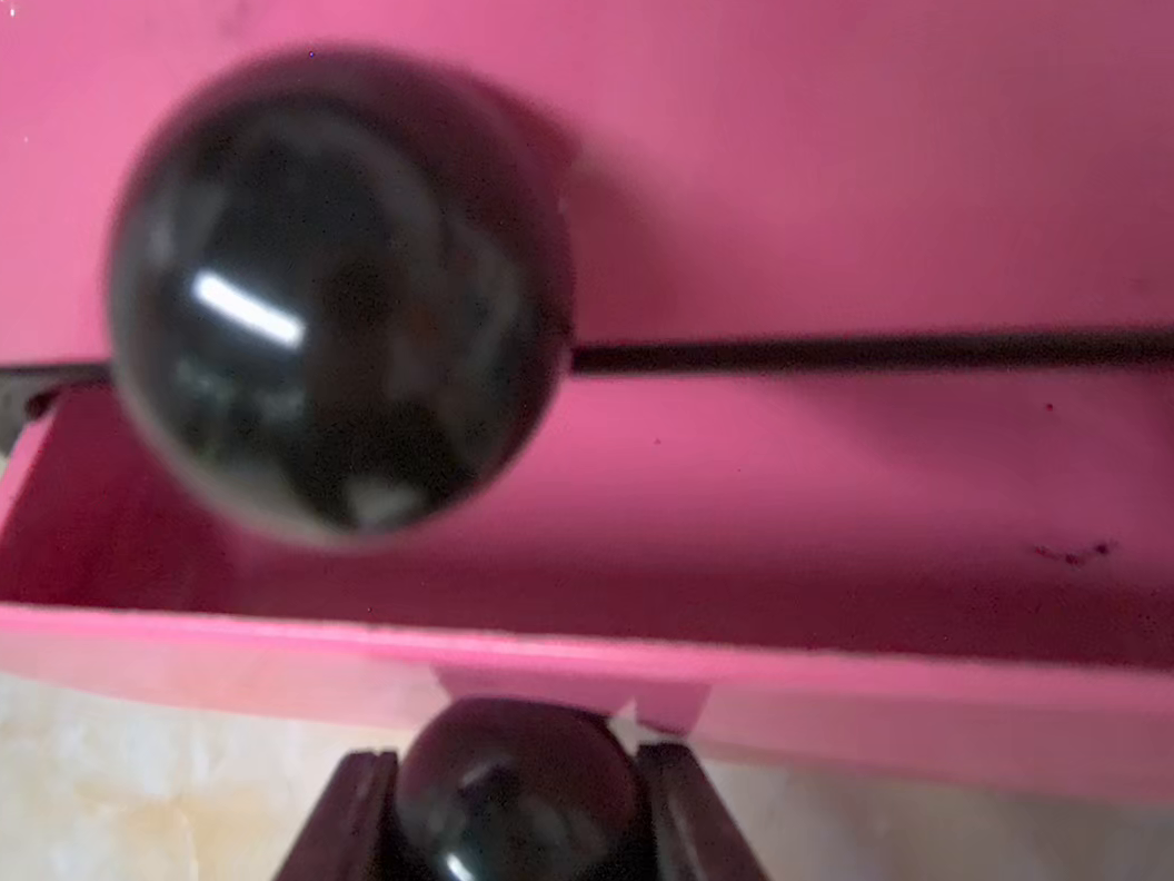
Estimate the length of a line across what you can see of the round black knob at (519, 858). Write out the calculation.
Actual span ≈ 2.7 cm
Edge pixels: (392, 841), (652, 876)
Span in pixels = √((652 - 392)² + (876 - 841)²) = 262 px
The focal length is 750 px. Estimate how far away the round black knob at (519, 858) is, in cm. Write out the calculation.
Distance from the camera = focal length × actual span / span in pixels = 750 × 2.7 / 262 = 7.7 cm
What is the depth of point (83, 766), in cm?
20.6
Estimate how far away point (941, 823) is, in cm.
15.1
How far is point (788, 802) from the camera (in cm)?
15.9
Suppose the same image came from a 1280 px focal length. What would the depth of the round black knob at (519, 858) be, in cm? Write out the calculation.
Distance from the camera = focal length × actual span / span in pixels = 1280 × 2.7 / 262 = 13.2 cm
